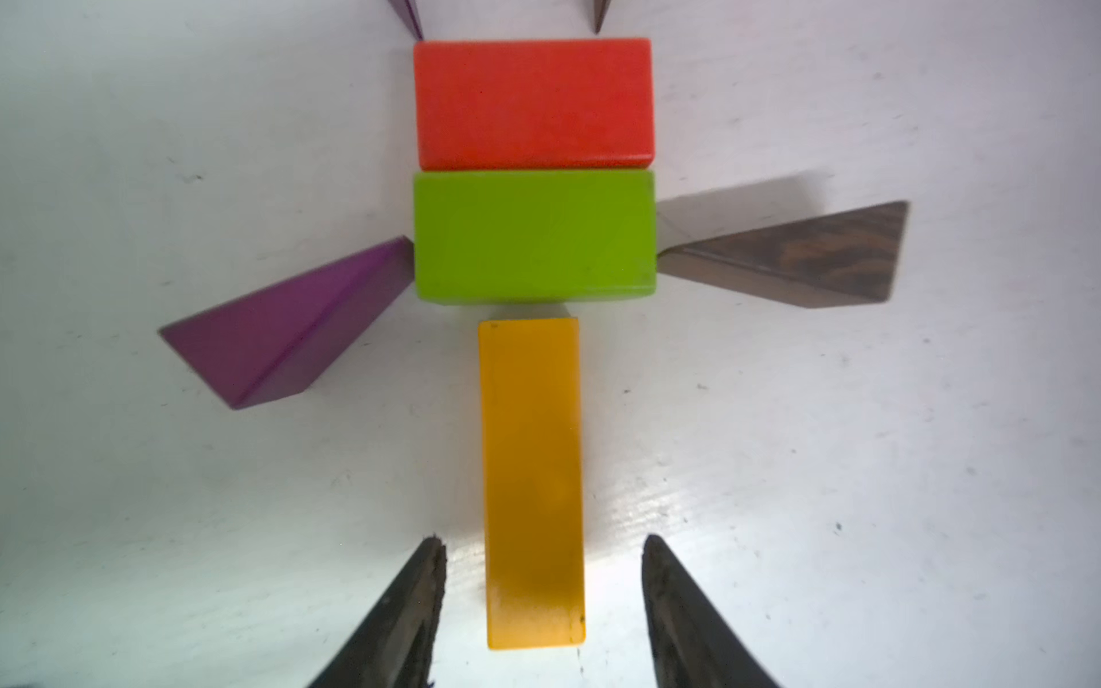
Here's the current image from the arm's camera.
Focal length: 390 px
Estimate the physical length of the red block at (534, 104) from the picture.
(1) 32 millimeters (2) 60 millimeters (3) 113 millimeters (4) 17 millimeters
2
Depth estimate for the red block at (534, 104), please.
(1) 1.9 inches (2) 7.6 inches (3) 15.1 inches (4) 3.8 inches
4
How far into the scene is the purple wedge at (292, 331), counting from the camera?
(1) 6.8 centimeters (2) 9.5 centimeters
2
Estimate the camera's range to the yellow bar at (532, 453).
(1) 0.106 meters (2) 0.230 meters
1
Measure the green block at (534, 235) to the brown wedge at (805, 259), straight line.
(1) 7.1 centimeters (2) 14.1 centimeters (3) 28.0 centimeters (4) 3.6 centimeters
1
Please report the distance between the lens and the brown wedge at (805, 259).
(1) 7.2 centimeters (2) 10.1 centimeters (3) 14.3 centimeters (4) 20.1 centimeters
2
